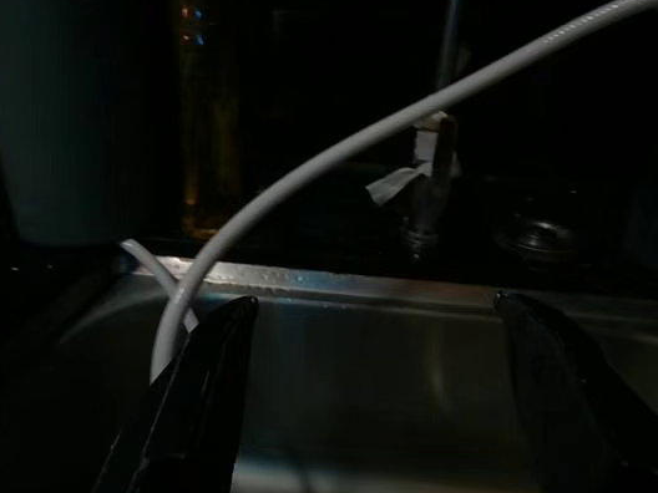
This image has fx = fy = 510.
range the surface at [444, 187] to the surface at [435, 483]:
27.3 centimeters
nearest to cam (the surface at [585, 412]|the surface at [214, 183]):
the surface at [585, 412]
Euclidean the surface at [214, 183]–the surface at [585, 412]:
38.0 centimeters
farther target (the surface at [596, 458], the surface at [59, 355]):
the surface at [59, 355]
